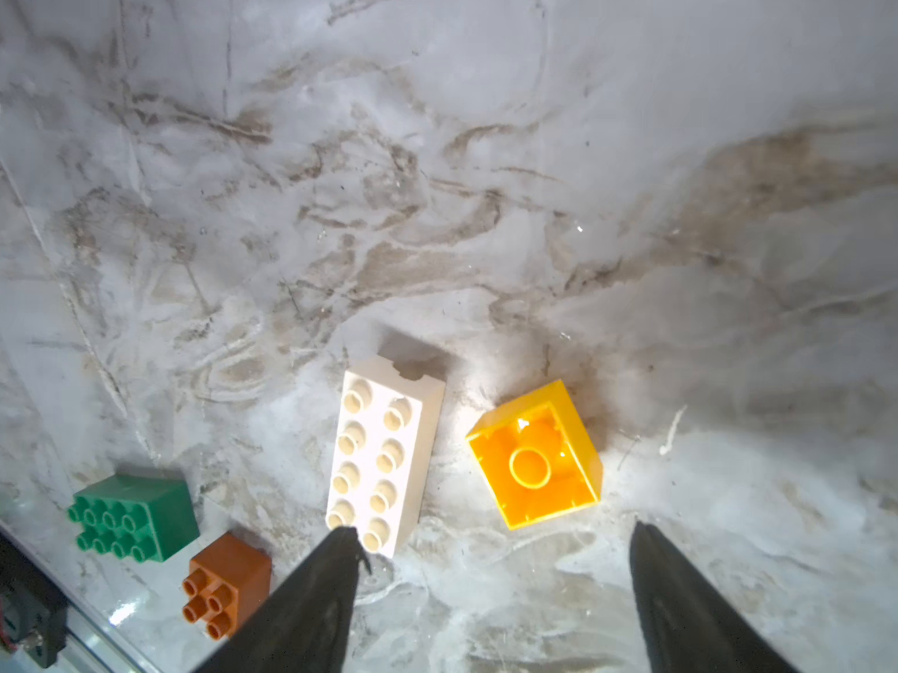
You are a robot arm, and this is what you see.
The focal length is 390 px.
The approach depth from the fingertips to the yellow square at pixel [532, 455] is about 1.0 inches.
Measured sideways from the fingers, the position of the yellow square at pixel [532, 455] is 0.4 inches right.
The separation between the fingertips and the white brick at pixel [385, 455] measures 2.2 inches.
